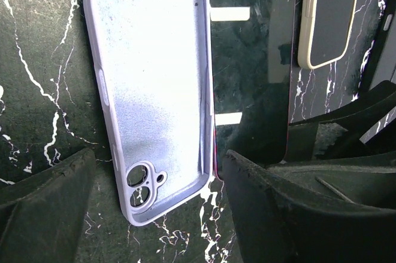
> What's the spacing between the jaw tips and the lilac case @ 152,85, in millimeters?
My estimate: 41 mm.
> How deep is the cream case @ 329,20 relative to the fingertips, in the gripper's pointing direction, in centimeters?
About 14.2 cm, forward only.
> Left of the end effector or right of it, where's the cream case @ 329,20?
The cream case @ 329,20? right.
